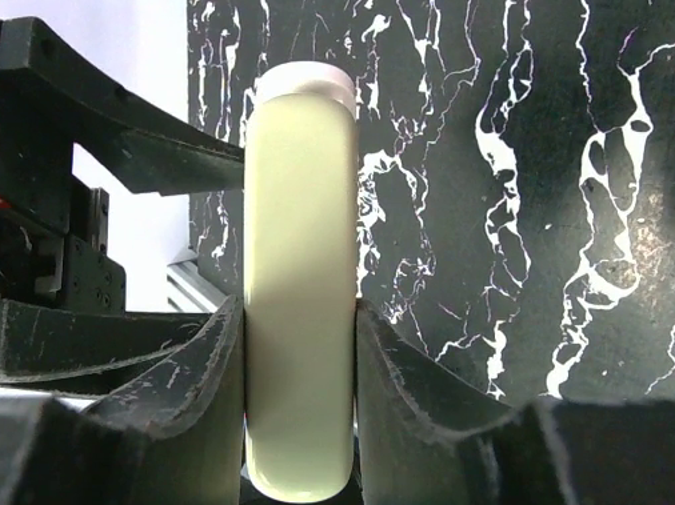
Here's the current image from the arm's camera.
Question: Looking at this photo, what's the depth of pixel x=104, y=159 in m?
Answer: I'd estimate 0.212 meters.

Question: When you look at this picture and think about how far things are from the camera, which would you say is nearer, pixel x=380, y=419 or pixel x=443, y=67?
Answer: It's pixel x=380, y=419.

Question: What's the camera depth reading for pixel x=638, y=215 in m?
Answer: 0.219 meters or so.

